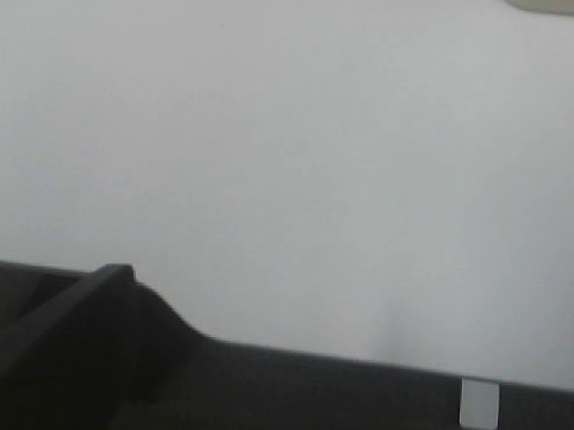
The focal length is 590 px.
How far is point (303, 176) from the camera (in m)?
0.350
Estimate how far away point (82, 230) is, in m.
0.334
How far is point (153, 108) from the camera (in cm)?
36.7
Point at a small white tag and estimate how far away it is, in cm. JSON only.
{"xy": [479, 404], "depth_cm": 29.8}
